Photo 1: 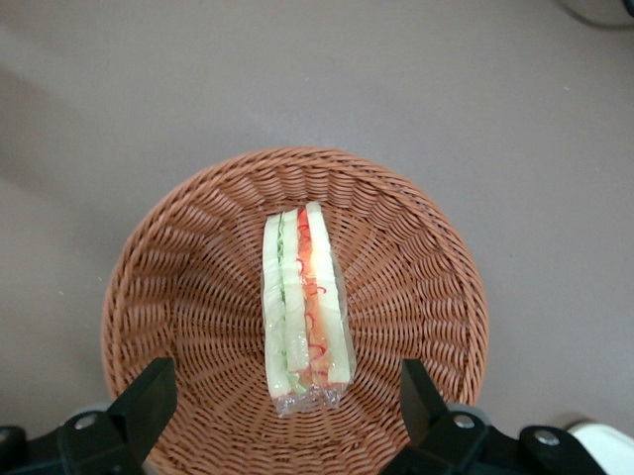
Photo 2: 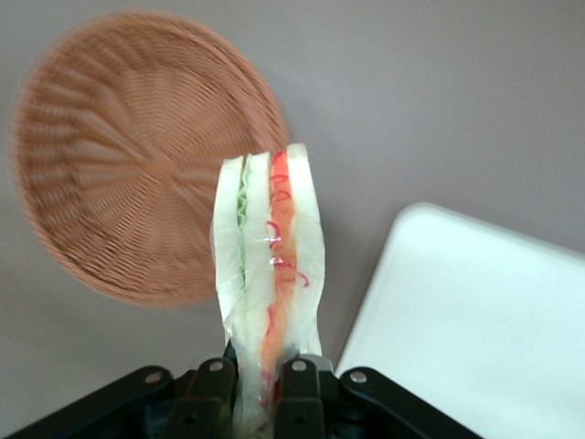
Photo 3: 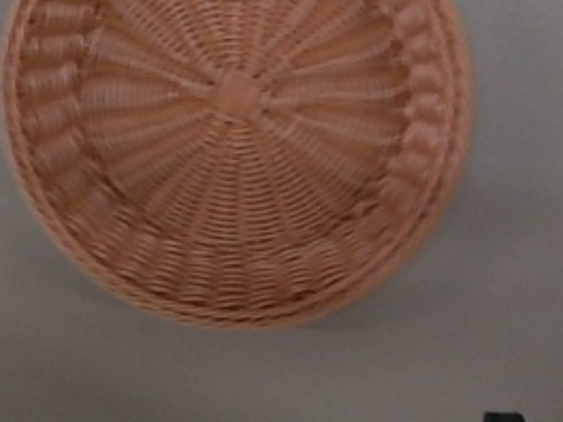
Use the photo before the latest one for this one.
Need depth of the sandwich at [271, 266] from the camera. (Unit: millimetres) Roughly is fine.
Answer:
147 millimeters
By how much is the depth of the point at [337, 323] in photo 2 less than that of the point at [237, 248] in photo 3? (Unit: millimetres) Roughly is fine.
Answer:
141 millimeters
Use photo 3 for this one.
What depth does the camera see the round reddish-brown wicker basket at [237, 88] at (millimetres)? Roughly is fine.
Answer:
545 millimeters
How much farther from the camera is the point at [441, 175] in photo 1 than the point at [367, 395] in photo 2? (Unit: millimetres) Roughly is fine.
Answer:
245 millimeters
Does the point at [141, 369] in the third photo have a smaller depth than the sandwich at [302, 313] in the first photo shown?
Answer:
nope
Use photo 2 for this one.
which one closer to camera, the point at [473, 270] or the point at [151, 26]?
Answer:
the point at [151, 26]
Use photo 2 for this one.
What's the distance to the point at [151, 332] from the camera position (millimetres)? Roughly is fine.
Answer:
448 millimeters
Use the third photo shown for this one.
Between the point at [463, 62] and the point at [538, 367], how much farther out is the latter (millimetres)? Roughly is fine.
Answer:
105 millimeters
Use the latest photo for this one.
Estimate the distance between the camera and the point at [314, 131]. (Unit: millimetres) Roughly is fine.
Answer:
548 millimeters
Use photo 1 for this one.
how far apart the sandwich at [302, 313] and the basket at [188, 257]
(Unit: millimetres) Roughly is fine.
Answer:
137 millimeters
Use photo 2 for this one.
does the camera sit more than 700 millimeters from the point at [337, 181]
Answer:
nope
